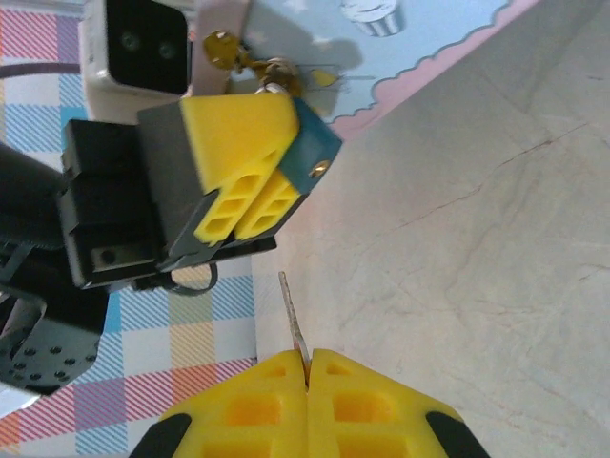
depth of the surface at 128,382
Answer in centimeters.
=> Relative to the camera, the surface at 128,382 sits at a depth of 71.7 cm.
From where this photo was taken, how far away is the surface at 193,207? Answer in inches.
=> In this image, the depth of the surface at 193,207 is roughly 5.1 in.
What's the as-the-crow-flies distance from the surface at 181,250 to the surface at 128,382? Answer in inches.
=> The distance separating the surface at 181,250 and the surface at 128,382 is roughly 27.5 in.
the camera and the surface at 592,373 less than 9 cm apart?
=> no
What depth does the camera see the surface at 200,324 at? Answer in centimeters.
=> The camera is separated from the surface at 200,324 by 76.4 cm.
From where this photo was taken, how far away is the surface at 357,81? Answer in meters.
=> The surface at 357,81 sits 0.127 m from the camera.
